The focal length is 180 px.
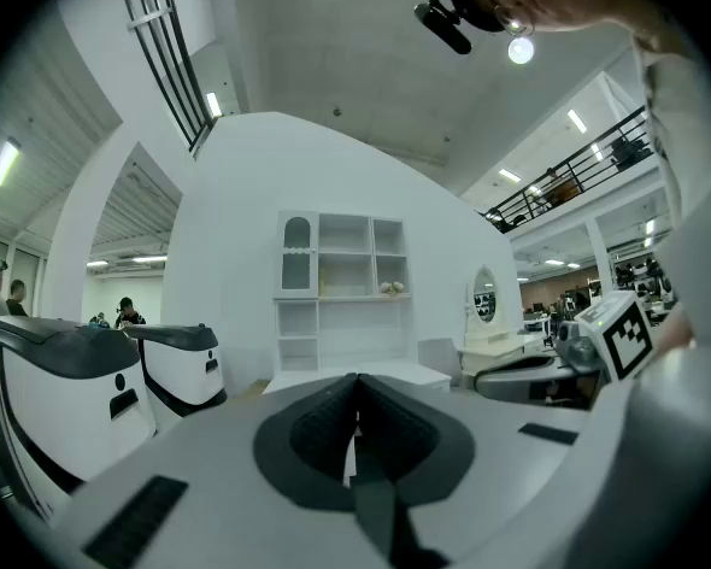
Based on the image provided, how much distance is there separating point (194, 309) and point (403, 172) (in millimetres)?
2474

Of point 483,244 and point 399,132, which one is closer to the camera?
point 483,244

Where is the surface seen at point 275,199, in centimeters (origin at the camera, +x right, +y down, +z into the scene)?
(-73.0, -77.7, 149.2)

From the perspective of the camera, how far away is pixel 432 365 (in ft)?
4.649

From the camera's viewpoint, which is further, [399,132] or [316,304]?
[399,132]

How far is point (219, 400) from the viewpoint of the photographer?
0.856 meters

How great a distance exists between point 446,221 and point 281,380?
2110mm

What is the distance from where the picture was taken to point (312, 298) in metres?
1.147

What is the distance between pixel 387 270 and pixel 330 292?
48.8 centimetres

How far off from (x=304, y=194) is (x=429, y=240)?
1.289m

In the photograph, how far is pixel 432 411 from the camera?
61 millimetres

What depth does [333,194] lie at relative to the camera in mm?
1612

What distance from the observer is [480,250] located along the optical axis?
1.876m

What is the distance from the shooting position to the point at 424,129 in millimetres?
3761

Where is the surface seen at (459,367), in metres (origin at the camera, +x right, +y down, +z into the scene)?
(0.960, 0.763, 1.466)

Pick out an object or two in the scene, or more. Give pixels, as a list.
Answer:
- desk [383, 373]

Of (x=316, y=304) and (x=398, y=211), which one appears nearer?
(x=316, y=304)

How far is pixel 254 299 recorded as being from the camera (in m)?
1.309
